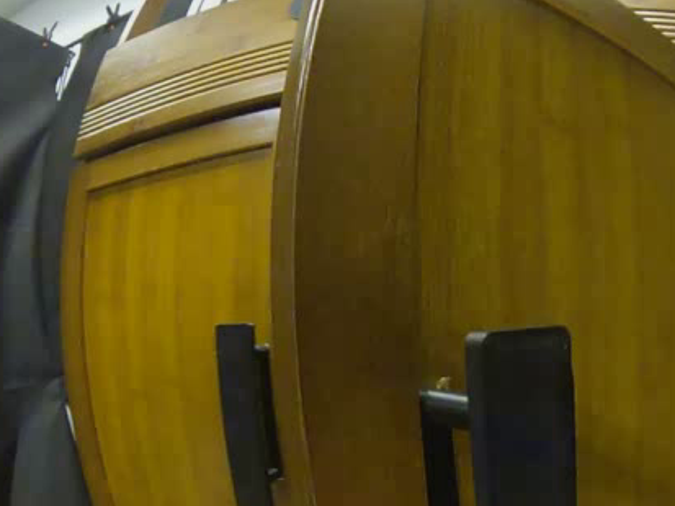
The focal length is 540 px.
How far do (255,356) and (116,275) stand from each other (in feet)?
0.621

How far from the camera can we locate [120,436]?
0.446 meters

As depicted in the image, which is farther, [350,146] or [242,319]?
[242,319]

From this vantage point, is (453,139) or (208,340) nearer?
(453,139)

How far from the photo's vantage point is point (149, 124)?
1.494 ft

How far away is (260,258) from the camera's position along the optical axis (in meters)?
0.405

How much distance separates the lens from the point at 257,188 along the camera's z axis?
1.356ft

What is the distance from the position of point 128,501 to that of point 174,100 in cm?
41.6

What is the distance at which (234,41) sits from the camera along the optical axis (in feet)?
1.460

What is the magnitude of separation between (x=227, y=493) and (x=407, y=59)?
38.8 centimetres

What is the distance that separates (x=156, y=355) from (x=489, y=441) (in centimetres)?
39.0

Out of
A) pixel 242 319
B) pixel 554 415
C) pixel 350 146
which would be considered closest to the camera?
pixel 554 415

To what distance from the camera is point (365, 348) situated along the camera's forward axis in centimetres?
14.8

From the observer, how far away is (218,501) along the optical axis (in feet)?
1.303

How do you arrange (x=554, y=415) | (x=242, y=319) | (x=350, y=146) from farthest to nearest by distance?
(x=242, y=319) → (x=350, y=146) → (x=554, y=415)

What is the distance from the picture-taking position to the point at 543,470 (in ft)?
0.349

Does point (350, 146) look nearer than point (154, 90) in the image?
Yes

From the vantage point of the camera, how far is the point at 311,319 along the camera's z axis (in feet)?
0.469

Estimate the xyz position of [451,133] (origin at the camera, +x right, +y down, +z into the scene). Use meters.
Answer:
(0.036, -0.048, 0.175)

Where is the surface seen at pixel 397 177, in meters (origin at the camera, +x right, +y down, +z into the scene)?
(0.017, -0.027, 0.161)

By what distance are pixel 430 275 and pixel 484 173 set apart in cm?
4.9

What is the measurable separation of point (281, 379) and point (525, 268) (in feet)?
0.323

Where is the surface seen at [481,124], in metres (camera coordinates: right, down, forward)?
(0.049, -0.054, 0.183)
